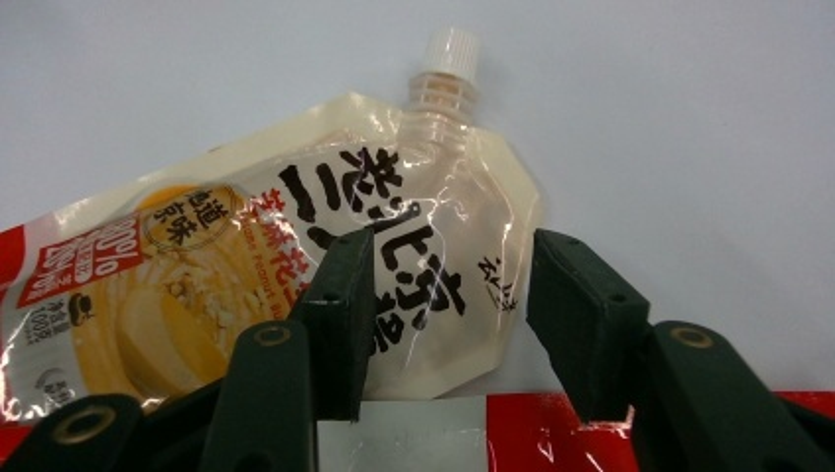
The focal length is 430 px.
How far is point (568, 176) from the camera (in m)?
0.136
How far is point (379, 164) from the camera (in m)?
0.129
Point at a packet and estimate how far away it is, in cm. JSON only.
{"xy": [134, 292], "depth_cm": 10.5}
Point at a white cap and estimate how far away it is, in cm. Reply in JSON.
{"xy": [449, 58], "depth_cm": 12.7}
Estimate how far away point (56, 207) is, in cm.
13.4
